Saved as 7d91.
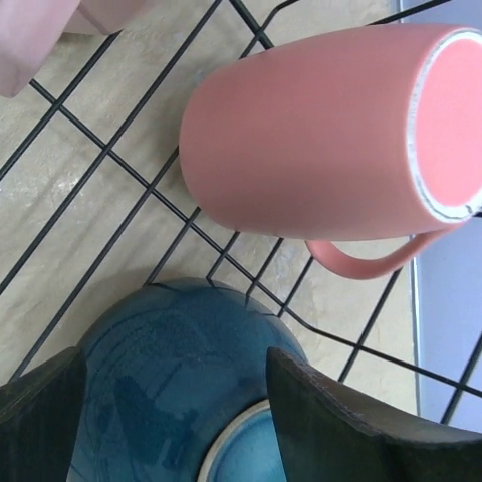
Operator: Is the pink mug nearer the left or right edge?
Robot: right
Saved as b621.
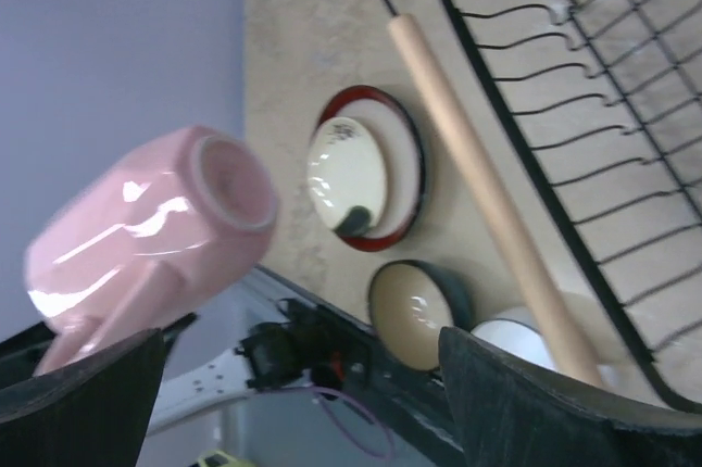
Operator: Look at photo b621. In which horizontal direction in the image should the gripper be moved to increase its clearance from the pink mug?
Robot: right
